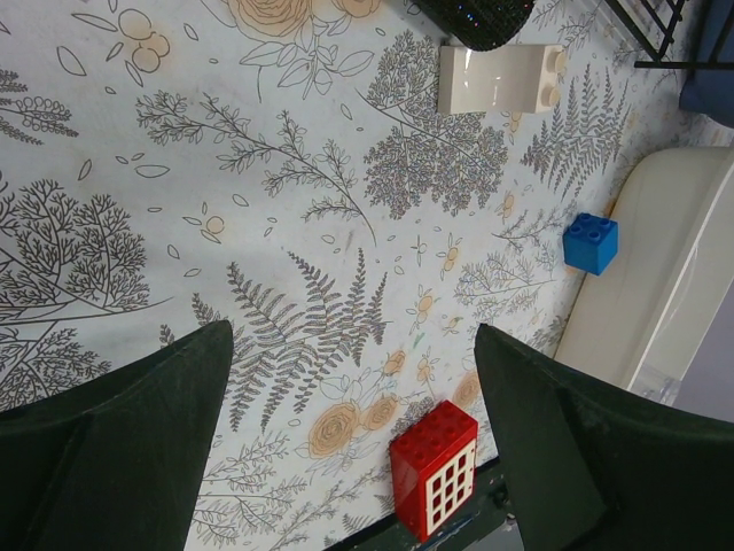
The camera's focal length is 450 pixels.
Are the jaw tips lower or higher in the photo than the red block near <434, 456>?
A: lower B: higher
B
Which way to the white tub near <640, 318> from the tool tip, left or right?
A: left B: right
B
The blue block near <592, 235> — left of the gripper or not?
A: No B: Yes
A
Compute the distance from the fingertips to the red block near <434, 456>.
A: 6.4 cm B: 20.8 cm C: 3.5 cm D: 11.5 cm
B
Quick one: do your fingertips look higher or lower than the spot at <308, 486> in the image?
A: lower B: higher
B
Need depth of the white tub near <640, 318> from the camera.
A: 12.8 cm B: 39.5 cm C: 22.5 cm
B
